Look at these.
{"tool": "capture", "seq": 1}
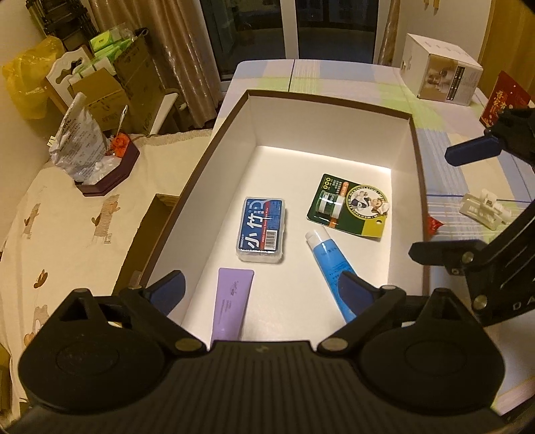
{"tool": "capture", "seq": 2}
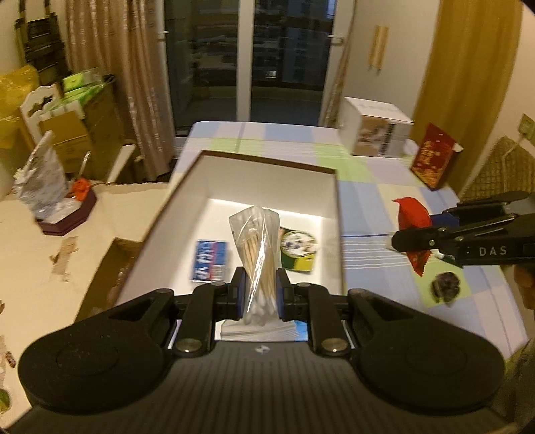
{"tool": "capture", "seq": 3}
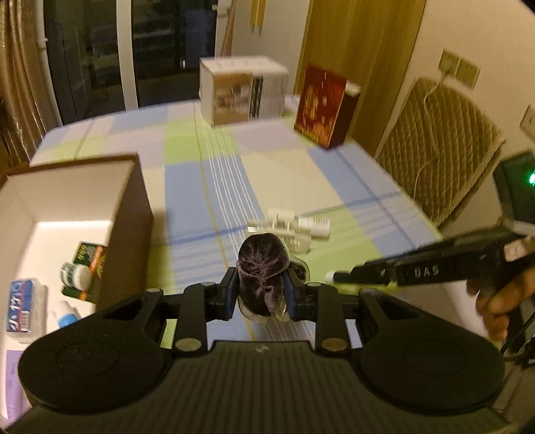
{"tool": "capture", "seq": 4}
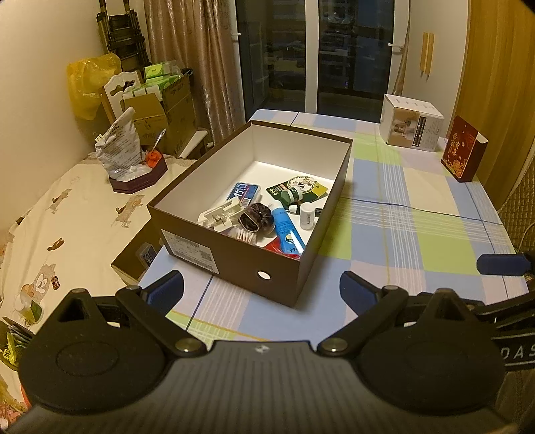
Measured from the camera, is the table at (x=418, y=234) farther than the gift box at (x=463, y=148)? No
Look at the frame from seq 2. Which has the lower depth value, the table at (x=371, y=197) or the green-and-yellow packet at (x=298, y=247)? The green-and-yellow packet
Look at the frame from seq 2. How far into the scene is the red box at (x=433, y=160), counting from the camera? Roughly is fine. 564 mm
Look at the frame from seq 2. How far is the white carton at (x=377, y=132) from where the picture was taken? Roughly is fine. 628 mm
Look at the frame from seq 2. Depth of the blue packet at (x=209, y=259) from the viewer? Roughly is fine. 377 mm
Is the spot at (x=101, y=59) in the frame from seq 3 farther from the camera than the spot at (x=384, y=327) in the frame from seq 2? Yes
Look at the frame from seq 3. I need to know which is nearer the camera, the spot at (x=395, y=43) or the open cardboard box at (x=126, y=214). The open cardboard box at (x=126, y=214)
